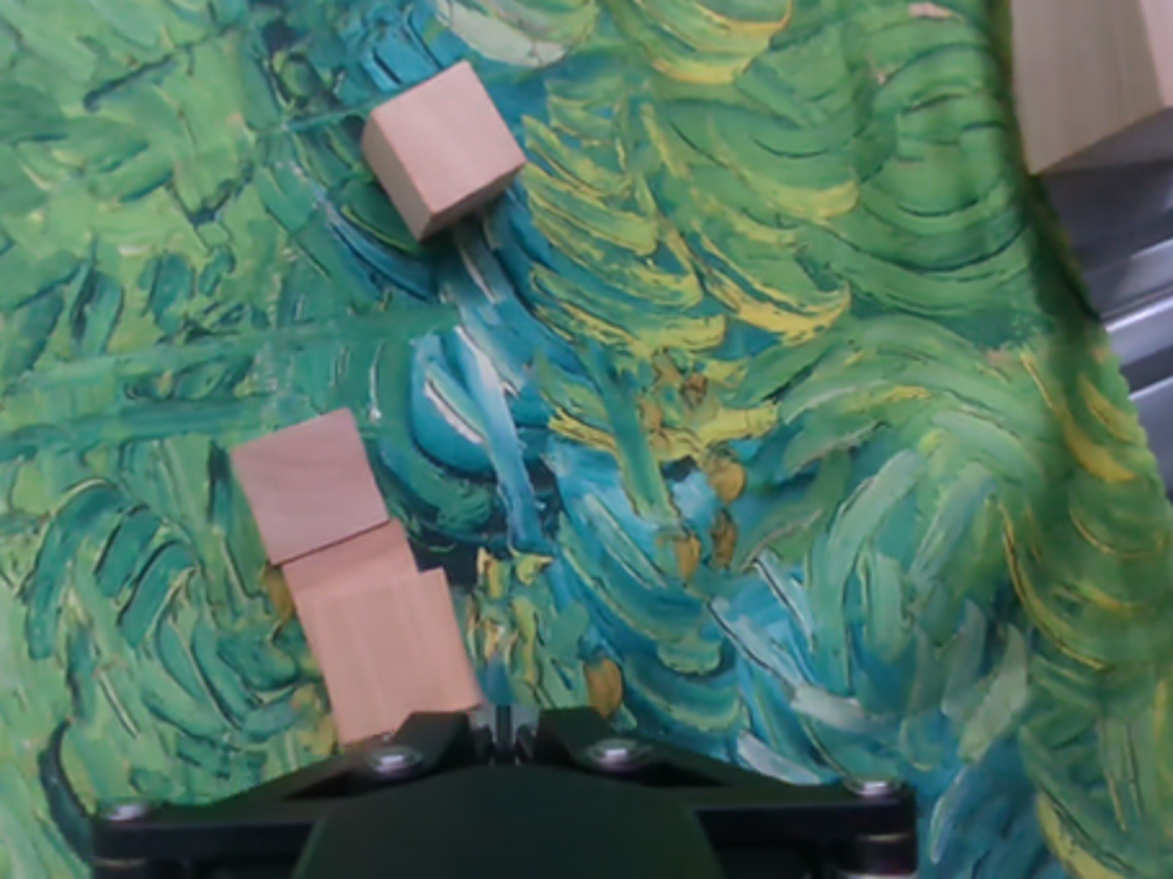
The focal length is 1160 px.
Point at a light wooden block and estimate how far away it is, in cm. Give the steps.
Pixel: (382, 632)
Edge pixels: (322, 673), (458, 631)
Apparent span = √((458 - 322)² + (673 - 631)²) = 142 px
True span ≈ 3.3 cm
Distance from the camera = focal length · true span / apparent span = 1160 · 3.3 / 142 = 27.0 cm
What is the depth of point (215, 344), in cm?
30.5
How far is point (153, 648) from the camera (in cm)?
29.6
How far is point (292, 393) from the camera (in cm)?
30.8
